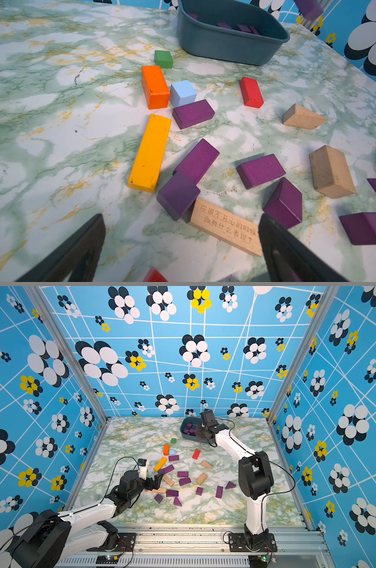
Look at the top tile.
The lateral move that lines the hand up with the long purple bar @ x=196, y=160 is 2.3cm right.
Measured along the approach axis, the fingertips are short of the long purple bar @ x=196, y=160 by 9.7cm.
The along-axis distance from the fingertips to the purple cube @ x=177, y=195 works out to 4.9cm.
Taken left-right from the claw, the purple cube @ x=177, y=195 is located 0.1cm left.
